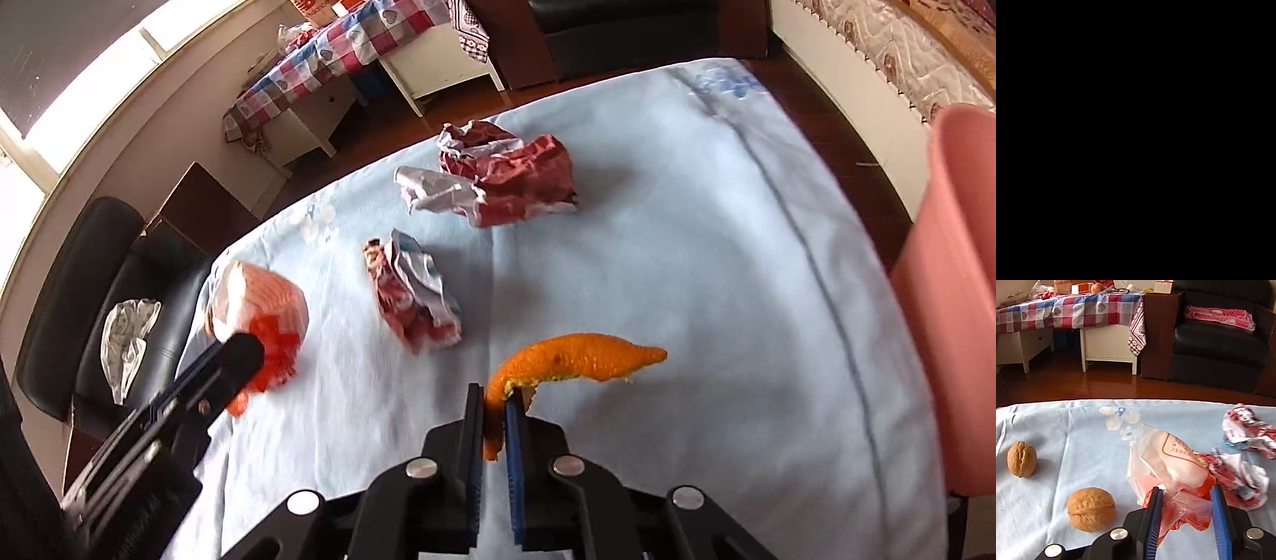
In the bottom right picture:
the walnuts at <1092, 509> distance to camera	6 inches.
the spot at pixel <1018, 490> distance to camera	8 inches.
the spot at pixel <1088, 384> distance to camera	54 inches.
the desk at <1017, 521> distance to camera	7 inches.
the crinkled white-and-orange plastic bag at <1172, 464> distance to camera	5 inches.
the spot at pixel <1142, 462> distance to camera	5 inches.
